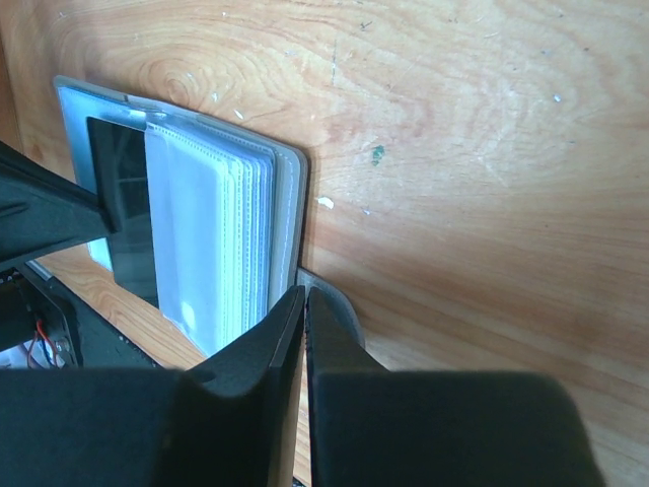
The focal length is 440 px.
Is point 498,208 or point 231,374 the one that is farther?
point 498,208

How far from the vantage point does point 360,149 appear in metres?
0.122

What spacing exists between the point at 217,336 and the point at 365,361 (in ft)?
0.349

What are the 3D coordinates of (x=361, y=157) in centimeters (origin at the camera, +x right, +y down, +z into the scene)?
(1.0, -2.4, 12.3)

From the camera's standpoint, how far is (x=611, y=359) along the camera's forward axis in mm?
94

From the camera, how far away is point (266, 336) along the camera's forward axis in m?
0.098

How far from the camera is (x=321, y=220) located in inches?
5.52

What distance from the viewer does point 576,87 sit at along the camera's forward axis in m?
0.084

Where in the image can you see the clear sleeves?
(206, 244)

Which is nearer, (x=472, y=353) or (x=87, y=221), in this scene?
(x=472, y=353)

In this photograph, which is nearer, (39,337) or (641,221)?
(641,221)

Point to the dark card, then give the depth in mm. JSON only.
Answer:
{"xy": [123, 208], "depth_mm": 195}

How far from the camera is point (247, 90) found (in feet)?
0.477

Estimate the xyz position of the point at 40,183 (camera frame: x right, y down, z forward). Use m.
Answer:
(-0.128, -0.027, 0.194)

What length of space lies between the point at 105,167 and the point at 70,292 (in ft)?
0.709

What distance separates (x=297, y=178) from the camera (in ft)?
0.437

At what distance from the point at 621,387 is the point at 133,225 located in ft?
0.604

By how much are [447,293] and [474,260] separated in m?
0.013

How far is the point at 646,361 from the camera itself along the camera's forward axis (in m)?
0.090
